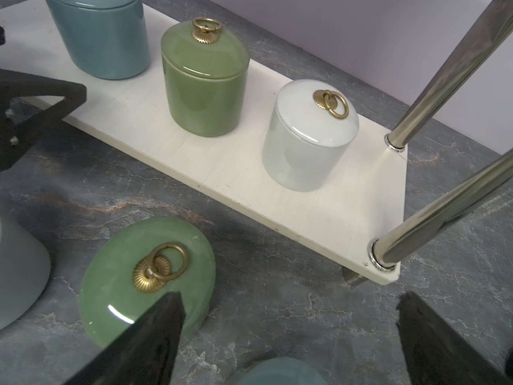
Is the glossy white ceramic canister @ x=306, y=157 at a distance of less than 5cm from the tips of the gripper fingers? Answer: no
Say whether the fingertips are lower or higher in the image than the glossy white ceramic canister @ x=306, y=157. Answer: lower
